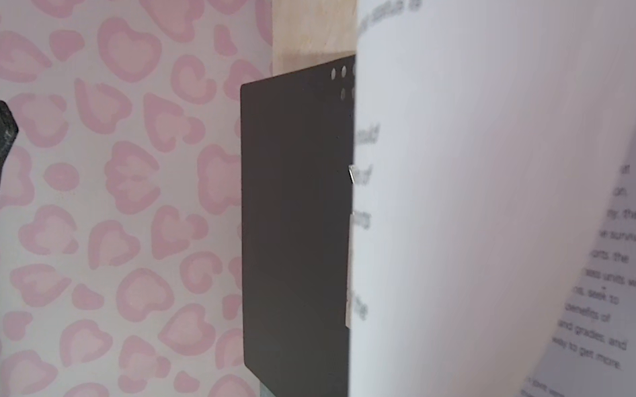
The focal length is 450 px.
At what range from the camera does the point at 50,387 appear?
61.0 centimetres

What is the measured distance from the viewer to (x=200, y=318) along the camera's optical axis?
2.180 feet

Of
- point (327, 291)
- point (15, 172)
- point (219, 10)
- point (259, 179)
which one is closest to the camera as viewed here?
point (327, 291)

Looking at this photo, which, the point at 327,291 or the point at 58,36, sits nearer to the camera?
the point at 327,291

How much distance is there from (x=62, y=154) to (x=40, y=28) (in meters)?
0.137

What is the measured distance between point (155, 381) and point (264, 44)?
0.476 metres

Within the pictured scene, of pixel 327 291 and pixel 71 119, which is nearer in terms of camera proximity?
pixel 327 291

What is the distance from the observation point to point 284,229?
43.7 centimetres

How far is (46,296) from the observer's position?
607mm

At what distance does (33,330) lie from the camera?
603mm

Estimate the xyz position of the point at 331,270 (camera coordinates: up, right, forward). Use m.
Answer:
(-0.057, 0.012, 0.364)

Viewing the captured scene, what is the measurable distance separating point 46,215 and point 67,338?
15.3 cm

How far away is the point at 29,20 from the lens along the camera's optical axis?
0.596 metres

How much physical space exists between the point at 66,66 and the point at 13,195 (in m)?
0.161

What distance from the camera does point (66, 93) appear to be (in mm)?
610

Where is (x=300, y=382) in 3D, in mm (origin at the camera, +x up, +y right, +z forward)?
(-164, -15, 412)

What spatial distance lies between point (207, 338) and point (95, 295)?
157 millimetres

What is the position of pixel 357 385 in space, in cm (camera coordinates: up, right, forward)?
(-3.0, 0.7, 7.4)

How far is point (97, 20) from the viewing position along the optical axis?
61.7 centimetres

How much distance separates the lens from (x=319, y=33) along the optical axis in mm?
429

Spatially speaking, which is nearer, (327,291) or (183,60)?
(327,291)

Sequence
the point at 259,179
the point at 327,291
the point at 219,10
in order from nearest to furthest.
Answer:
the point at 327,291
the point at 259,179
the point at 219,10

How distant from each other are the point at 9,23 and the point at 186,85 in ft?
0.643
